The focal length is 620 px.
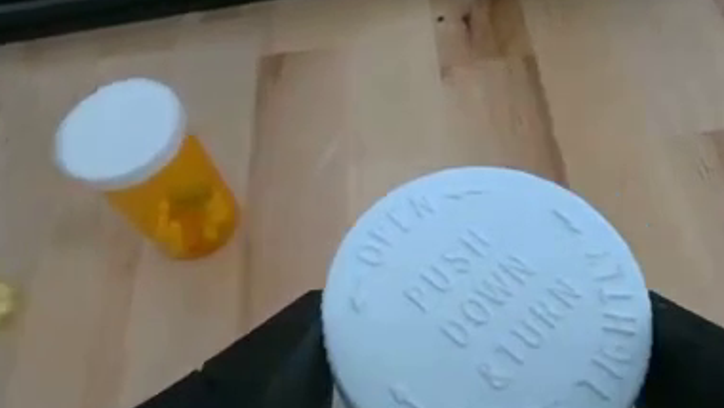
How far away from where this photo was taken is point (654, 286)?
8.67 inches

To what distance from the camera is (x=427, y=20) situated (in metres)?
0.319

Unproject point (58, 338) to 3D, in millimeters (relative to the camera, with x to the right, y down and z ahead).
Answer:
(-122, 55, 263)

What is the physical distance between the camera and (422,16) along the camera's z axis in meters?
0.320

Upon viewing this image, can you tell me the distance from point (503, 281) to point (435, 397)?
21 mm

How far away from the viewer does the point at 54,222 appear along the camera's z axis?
0.973 feet

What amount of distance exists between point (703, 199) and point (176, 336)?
21.7 cm

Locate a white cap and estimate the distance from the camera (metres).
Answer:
[149, 168], 0.218 metres

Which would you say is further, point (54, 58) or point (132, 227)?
point (54, 58)

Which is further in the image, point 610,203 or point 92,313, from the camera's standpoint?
point 92,313

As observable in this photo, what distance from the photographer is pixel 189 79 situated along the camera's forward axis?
1.081 feet

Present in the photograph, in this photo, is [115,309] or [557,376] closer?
[557,376]

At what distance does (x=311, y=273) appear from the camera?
0.835 ft

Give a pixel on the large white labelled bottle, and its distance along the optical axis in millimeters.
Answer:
(488, 338), 89 millimeters

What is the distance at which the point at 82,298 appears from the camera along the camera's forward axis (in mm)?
271

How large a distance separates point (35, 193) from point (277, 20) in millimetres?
147

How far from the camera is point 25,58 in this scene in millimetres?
365

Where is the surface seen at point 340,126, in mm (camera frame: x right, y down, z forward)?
(-9, -36, 292)

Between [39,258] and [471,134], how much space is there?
19.9cm
